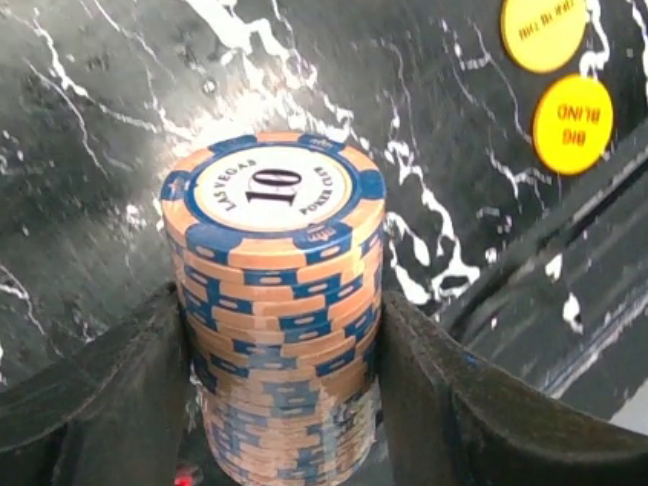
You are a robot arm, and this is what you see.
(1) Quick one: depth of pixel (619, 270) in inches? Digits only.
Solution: 15.4
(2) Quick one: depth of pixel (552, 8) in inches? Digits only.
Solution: 12.5
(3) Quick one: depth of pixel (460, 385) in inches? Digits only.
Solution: 3.5
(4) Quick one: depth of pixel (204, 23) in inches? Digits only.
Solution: 10.2
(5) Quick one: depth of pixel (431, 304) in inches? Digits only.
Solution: 13.4
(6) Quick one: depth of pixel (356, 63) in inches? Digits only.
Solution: 11.4
